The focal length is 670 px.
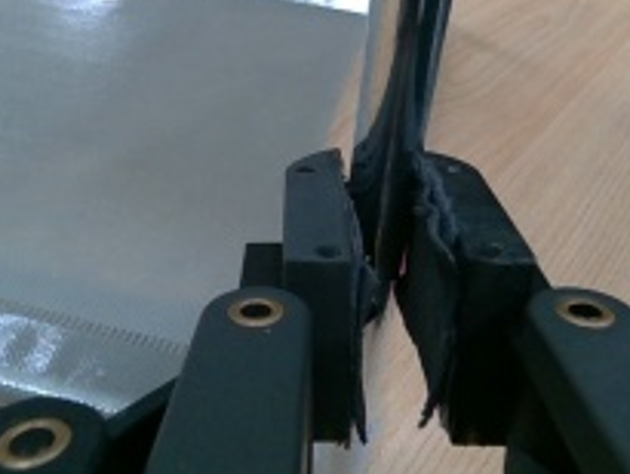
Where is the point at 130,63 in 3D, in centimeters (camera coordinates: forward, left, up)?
(28.6, 8.0, 7.6)

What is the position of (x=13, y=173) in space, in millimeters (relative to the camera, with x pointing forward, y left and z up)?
(227, 104, 22)

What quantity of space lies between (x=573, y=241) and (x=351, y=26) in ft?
0.539

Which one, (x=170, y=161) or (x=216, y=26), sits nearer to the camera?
(x=170, y=161)

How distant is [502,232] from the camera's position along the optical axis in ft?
0.271

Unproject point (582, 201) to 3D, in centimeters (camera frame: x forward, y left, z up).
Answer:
(24.3, -9.7, 1.3)

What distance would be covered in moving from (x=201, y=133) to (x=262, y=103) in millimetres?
33

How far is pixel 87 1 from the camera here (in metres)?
0.326

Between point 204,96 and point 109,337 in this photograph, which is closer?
point 109,337

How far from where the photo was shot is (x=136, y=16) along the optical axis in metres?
0.318

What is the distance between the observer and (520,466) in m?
0.079

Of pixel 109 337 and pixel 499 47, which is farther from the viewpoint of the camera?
pixel 499 47

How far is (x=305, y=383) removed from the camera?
0.064 meters

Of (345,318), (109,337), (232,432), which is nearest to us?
(232,432)

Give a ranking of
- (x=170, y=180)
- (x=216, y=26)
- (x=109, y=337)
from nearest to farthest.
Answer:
1. (x=109, y=337)
2. (x=170, y=180)
3. (x=216, y=26)

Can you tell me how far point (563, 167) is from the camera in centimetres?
25.7

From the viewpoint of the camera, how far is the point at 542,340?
2.77 inches

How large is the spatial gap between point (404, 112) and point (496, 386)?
38 mm

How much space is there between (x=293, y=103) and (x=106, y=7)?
12.0 centimetres

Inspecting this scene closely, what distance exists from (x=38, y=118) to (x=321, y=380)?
0.211 m

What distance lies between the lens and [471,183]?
0.095 metres

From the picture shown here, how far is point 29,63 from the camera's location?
0.914 feet
